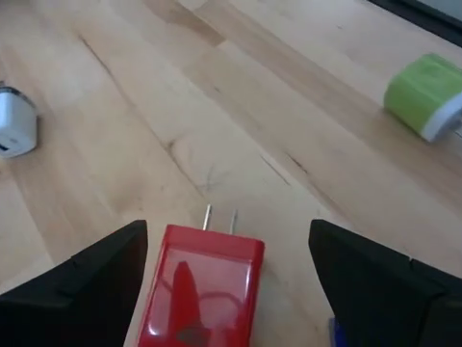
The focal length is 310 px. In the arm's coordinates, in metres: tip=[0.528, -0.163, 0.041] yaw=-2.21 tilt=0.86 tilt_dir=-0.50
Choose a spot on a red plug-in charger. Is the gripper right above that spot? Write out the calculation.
Red plug-in charger: at (199, 288)
Spot straight below the gripper: (235, 250)
Gap right in the image ~ -0.016 m
Gap up in the image ~ -0.014 m
Image right, in the arm's axes = (cos(yaw), sin(yaw)) = (cos(-2.21), sin(-2.21)) = (-0.597, -0.803)
Image up, in the arm's axes = (-sin(yaw), cos(yaw)) = (0.803, -0.597)
Move = gap right * image right + gap up * image up = -0.016 * (-0.597, -0.803) + (-0.014) * (0.803, -0.597) = (-0.002, 0.021) m
New position = tip + move = (0.528, -0.163) + (-0.002, 0.021) = (0.526, -0.142) m
Distance to move = sqrt((-0.002)**2 + 0.021**2) = 0.021 m
Lined up (within 0.02 m)? 0.021 >= 0.02, so no
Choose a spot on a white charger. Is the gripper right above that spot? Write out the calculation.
White charger: at (5, 122)
Spot straight below the gripper: (235, 250)
Gap right in the image ~ -0.136 m
Gap up in the image ~ 0.084 m
Image right, in the arm's axes = (cos(yaw), sin(yaw)) = (cos(-2.21), sin(-2.21)) = (-0.597, -0.803)
Image up, in the arm's axes = (-sin(yaw), cos(yaw)) = (0.803, -0.597)
Move = gap right * image right + gap up * image up = -0.136 * (-0.597, -0.803) + 0.084 * (0.803, -0.597) = (0.149, 0.059) m
New position = tip + move = (0.528, -0.163) + (0.149, 0.059) = (0.677, -0.104) m
Distance to move = sqrt(0.149**2 + 0.059**2) = 0.160 m
Lined up (within 0.02 m)? 0.160 >= 0.02, so no
